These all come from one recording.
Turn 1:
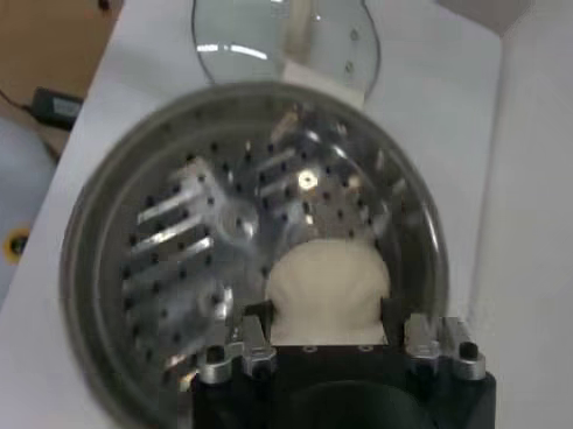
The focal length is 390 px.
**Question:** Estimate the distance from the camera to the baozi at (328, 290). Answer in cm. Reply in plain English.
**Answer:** Roughly 22.7 centimetres.

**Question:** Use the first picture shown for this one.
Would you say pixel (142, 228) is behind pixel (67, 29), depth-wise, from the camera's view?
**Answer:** No

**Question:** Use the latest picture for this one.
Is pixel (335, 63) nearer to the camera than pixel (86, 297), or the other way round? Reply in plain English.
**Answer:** The nearer one is pixel (86, 297).

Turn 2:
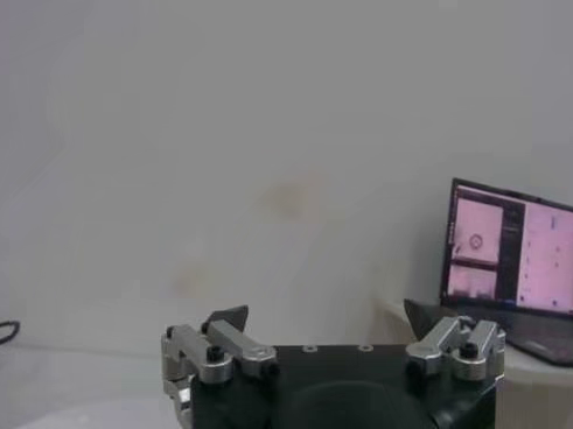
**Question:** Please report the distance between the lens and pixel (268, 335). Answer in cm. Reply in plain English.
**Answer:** It's 73.9 centimetres away.

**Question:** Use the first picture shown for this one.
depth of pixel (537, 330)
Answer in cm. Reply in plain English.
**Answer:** I'd say 47.0 centimetres.

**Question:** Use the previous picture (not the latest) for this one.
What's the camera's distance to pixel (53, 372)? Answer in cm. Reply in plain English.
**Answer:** About 43.8 centimetres from the camera.

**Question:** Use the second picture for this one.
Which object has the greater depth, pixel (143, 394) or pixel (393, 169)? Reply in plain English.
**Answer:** Pixel (393, 169) is more distant.

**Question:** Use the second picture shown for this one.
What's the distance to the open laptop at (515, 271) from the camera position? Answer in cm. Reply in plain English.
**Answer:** Its depth is about 75.2 centimetres.

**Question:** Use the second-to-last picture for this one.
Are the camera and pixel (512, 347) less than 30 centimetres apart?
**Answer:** No

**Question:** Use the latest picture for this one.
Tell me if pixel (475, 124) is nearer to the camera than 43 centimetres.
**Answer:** No

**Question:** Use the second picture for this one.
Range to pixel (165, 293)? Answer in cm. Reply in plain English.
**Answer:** It's about 70.1 centimetres away.

